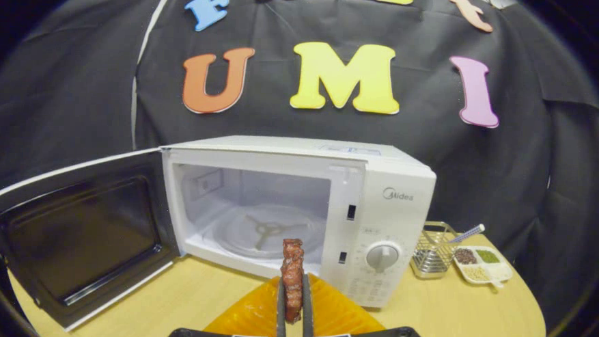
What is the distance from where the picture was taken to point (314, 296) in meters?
0.10

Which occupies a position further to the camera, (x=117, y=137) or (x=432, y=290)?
(x=117, y=137)

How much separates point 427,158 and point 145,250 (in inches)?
30.68

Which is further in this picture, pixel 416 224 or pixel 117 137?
pixel 117 137

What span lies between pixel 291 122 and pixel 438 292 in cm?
66.2

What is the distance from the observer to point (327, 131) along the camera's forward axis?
0.68m

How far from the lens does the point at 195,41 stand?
2.280 ft

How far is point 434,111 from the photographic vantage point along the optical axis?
0.58 m

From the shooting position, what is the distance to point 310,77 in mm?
665

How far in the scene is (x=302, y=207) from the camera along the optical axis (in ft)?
1.91

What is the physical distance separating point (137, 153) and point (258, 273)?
30.9 centimetres

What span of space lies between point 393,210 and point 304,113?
1.739 ft

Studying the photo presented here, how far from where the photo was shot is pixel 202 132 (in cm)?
74.0

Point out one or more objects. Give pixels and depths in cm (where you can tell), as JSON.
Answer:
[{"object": "dial", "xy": [382, 257], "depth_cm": 23.6}, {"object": "wooden table", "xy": [460, 330]}, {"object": "divided dish", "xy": [480, 266]}, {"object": "wire basket", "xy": [436, 257]}, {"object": "glass turntable", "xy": [262, 234]}, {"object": "food", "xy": [293, 276], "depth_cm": 12.0}]

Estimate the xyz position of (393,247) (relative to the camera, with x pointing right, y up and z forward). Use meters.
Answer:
(0.118, -0.107, 0.236)

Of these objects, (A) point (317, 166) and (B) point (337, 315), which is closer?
(B) point (337, 315)

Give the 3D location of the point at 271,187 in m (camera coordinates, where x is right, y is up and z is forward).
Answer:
(-0.077, -0.059, 0.594)

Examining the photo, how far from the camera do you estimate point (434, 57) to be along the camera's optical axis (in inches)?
21.70
